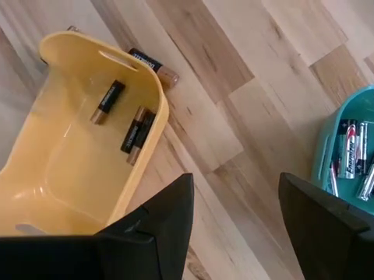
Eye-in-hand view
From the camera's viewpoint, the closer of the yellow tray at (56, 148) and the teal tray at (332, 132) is the teal tray.
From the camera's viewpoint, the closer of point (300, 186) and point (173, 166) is point (300, 186).
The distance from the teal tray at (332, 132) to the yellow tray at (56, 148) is 23.5 cm.
